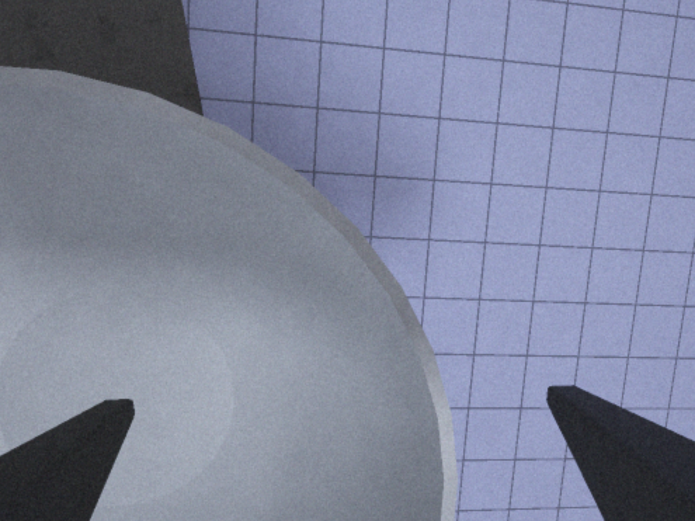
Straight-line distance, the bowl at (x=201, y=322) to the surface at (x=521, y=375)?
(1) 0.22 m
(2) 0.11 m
2
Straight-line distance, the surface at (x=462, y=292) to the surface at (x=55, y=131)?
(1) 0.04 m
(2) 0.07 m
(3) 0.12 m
3
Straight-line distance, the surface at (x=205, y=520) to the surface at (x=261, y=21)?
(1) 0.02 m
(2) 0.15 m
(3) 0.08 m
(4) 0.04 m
2
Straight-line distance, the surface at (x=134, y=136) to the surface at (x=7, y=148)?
0.03 m
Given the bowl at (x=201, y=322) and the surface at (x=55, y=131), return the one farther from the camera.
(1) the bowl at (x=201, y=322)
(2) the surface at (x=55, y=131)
1
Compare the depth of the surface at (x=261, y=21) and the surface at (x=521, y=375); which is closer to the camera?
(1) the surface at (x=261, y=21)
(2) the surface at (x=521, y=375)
1
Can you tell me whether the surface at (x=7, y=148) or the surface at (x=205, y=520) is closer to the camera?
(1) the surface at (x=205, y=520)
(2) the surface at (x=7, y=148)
2
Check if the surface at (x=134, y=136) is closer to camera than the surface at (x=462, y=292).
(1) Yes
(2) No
1
